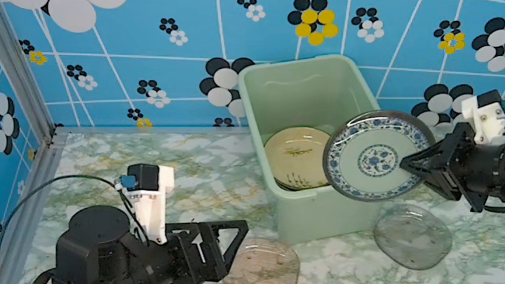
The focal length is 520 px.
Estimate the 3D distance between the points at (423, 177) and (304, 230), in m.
0.42
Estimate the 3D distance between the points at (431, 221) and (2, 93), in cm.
92.7
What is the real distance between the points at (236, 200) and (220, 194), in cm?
3.8
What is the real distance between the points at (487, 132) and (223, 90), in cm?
68.4
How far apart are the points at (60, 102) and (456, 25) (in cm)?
89.0
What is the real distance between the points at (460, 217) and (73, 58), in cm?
88.6
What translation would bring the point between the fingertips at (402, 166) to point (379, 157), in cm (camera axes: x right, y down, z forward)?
-2.8, -1.3, 1.8
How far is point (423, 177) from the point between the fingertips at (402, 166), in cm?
5.9
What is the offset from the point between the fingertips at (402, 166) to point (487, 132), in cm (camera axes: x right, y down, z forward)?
8.6, -4.0, -6.2
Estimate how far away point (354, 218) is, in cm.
102.4
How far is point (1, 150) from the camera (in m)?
1.09
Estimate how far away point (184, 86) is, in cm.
118.1
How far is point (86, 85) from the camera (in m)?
1.18
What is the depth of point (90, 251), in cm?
46.6
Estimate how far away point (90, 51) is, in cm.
110.0
